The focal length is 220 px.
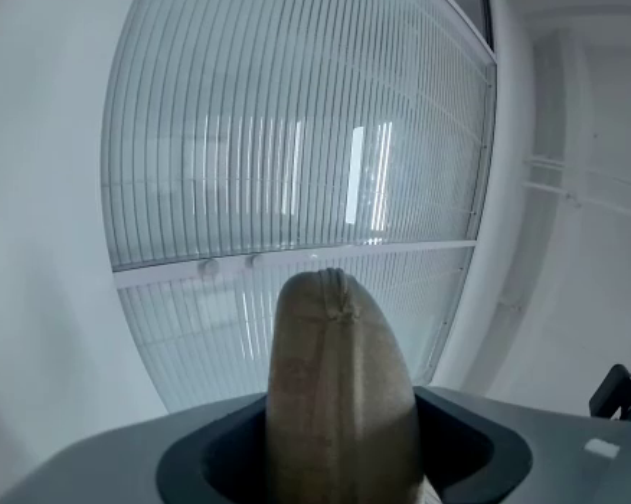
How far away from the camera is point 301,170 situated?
1.701ft

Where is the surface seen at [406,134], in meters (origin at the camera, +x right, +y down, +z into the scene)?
(0.295, -0.408, 0.664)

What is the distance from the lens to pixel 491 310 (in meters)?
1.75

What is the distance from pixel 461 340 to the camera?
4.688 feet

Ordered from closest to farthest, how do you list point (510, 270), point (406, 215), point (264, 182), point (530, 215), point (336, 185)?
point (264, 182), point (336, 185), point (406, 215), point (530, 215), point (510, 270)

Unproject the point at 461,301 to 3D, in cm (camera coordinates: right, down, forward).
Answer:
(93.2, 30.0, 116.9)

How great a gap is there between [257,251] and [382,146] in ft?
1.57

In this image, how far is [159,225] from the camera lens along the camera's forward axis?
39.0 centimetres

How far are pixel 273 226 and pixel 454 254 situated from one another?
1.01 meters

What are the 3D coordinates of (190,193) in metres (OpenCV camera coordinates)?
(-0.246, -0.119, 0.410)

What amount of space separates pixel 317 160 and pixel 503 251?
1.80 m

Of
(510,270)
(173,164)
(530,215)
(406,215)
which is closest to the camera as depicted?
(173,164)

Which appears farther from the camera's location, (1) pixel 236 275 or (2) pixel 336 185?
(2) pixel 336 185

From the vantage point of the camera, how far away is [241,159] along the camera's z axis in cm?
44.5

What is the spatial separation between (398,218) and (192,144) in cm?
63.4

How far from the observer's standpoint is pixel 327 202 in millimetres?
573

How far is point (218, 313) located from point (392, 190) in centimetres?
62.8

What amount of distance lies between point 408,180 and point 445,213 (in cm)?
33.6

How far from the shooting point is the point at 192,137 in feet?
1.27

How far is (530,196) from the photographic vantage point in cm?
144.3

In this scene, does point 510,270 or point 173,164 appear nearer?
point 173,164

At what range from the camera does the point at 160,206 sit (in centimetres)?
38.5

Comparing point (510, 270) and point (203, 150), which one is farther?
point (510, 270)
